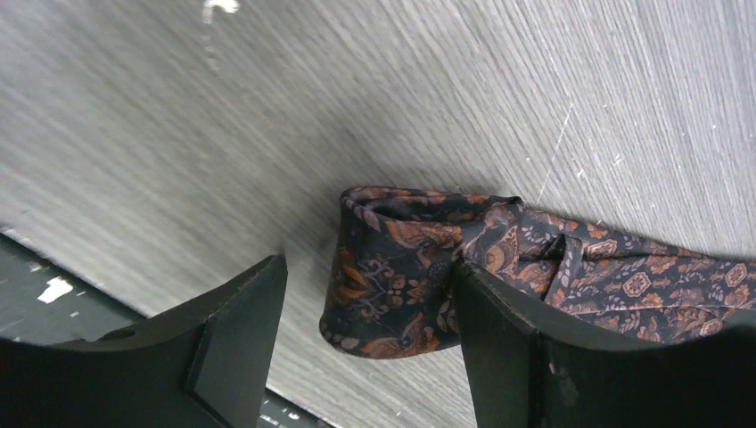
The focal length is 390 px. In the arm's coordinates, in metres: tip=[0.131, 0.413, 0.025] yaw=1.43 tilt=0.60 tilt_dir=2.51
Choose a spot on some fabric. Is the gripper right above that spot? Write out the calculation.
Fabric: pixel (660, 293)
Going straight down, the gripper lands at: (365, 265)
Error right in the picture ≈ 0.185 m
Error up in the picture ≈ -0.052 m
Picture right, in the arm's axes = (cos(yaw), sin(yaw)) = (cos(1.43), sin(1.43)) = (0.140, 0.990)
Picture up, in the arm's axes = (-sin(yaw), cos(yaw)) = (-0.990, 0.140)
Move = error right * picture right + error up * picture up = 0.185 * (0.140, 0.990) + (-0.052) * (-0.990, 0.140) = (0.077, 0.176) m
Target = tip + move = (0.131, 0.413) + (0.077, 0.176) = (0.208, 0.589) m
Distance to move = sqrt(0.077^2 + 0.176^2) = 0.192 m
Lined up (within 0.02 m)? 0.192 >= 0.02, so no
